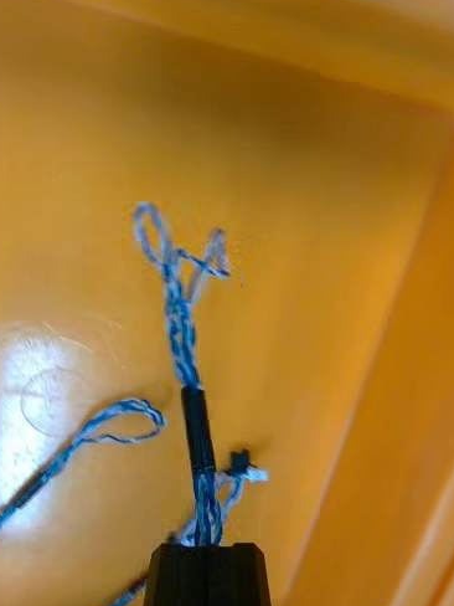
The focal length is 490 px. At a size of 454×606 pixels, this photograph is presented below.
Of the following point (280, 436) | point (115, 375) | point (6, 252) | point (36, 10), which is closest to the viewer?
point (36, 10)

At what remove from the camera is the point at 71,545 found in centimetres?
22.9

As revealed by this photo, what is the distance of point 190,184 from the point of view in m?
0.189

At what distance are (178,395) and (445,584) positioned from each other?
129mm

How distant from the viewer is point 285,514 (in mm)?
243

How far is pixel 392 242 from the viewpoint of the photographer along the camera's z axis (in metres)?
0.209

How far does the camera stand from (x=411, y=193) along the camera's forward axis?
0.204m

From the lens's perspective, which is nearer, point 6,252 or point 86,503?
point 6,252

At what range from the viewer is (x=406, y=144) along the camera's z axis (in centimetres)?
19.8

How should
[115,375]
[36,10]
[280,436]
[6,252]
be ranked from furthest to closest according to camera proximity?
[280,436]
[115,375]
[6,252]
[36,10]

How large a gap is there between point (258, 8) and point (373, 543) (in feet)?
0.664

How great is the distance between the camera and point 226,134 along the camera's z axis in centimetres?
18.6

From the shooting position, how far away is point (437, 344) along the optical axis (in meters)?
0.189

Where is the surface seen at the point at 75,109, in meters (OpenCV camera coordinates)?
(-0.055, -0.069, 0.176)

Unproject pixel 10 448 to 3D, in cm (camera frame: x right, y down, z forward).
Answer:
(-9.5, 6.4, 20.9)

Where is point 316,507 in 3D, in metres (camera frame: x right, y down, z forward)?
(0.045, 0.103, 0.244)

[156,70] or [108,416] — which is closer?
[156,70]

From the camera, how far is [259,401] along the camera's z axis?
0.221 m

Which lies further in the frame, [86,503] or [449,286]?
[86,503]

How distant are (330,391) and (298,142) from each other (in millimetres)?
110

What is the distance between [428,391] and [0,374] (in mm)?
172

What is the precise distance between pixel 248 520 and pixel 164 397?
8.2cm

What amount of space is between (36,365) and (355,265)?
14.0 centimetres
